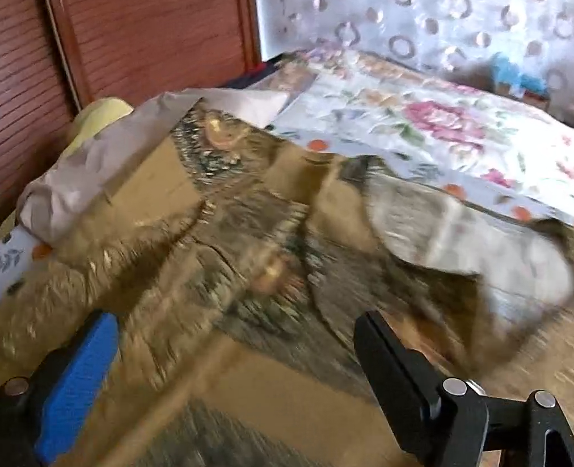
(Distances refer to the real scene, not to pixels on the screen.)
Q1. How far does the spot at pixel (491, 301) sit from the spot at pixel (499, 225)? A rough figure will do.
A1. They're about 3 inches apart.

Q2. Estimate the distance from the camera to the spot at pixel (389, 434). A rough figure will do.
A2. Its depth is about 5 inches.

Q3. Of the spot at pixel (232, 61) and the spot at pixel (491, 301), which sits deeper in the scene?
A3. The spot at pixel (232, 61).

